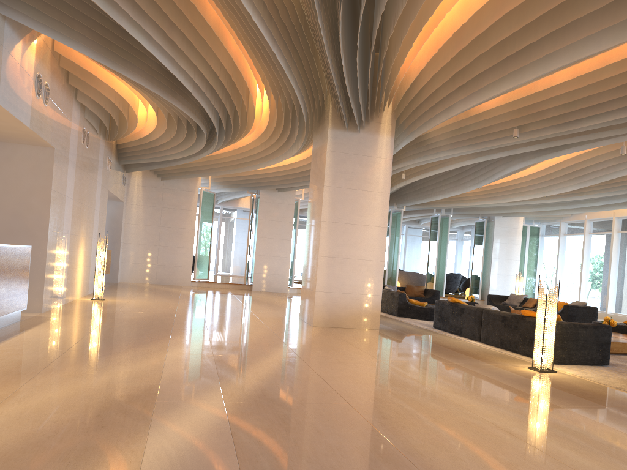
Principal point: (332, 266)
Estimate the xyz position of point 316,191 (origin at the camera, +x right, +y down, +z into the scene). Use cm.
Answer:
(-30, -141, 1017)

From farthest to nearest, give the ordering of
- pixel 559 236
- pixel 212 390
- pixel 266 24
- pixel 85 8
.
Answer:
pixel 559 236 > pixel 85 8 > pixel 266 24 > pixel 212 390

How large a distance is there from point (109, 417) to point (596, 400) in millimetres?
4404

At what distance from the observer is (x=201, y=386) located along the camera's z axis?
4599 millimetres

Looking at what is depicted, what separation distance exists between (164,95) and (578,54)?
19.4ft

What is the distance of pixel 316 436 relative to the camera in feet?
11.5

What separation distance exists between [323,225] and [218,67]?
10.3ft

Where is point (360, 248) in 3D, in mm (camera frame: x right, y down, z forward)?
(506, -328, 9801)

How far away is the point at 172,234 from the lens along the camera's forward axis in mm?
18442

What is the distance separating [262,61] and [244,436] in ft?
17.8

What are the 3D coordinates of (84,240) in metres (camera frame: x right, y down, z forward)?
(-5.23, -0.54, 11.44)

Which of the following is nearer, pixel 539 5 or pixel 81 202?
pixel 539 5

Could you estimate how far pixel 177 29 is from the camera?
21.8 ft

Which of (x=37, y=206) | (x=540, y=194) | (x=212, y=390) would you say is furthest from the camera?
(x=540, y=194)

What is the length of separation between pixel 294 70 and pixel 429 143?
4654 mm

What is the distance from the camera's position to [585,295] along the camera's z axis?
1984cm

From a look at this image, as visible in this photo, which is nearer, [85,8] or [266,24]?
[266,24]

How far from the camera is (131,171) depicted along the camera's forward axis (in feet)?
55.2

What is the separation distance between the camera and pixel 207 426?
3.54 m

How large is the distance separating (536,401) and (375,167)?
19.0 feet

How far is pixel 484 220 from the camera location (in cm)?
2152

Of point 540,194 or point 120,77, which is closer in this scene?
point 120,77

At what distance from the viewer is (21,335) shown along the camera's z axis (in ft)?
21.0
